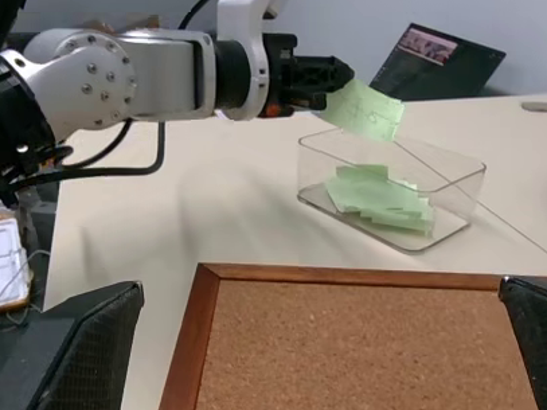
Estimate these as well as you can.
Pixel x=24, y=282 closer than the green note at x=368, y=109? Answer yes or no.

No.

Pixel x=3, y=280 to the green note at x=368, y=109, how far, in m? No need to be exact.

Approx. 1.34 metres.

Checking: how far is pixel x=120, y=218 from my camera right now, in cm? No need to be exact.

Approx. 44 centimetres.

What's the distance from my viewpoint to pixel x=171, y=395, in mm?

Approx. 264 millimetres.

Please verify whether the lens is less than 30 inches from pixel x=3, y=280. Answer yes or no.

No.

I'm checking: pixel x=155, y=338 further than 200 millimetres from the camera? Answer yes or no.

Yes.

